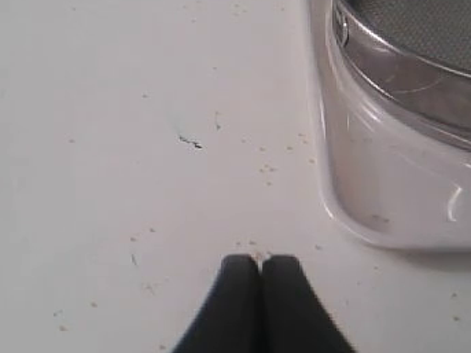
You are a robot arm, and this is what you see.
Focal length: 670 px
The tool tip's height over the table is 0.126m.
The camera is 0.232m above the table.
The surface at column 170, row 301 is 0.000m above the table.
